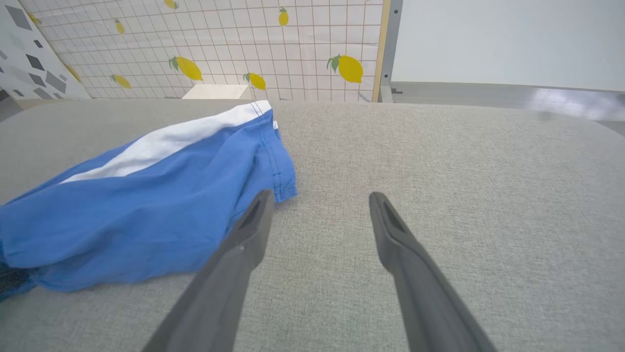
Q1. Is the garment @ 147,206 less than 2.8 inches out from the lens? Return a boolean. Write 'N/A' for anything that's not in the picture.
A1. false

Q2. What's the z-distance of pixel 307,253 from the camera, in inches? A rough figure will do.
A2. 8 inches

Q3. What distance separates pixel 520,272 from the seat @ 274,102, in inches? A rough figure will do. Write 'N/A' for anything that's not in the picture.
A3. N/A

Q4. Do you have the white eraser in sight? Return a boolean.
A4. false

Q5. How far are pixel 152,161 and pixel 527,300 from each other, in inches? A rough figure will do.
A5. 13 inches

